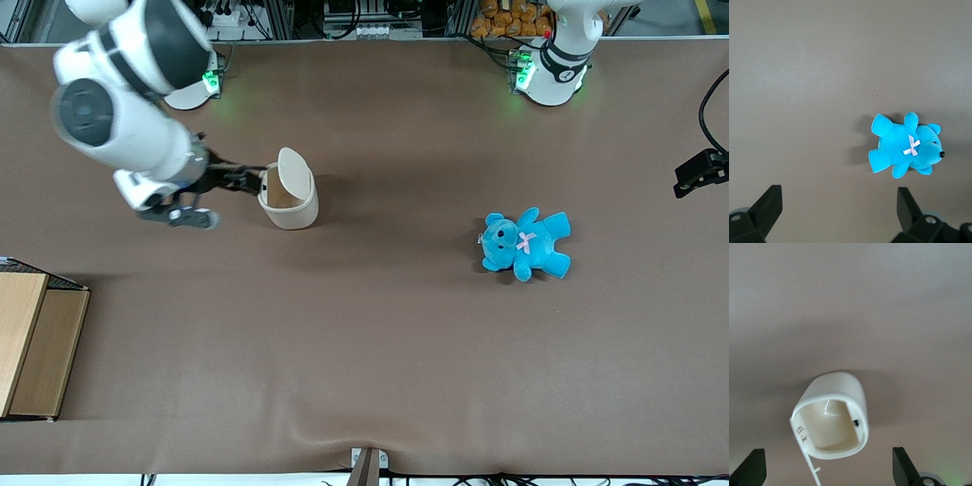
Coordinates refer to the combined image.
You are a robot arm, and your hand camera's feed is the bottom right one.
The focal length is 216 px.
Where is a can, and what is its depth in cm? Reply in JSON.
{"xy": [844, 385], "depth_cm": 40.0}
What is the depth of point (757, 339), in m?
0.466
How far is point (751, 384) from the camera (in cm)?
51.0
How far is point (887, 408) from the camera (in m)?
0.505
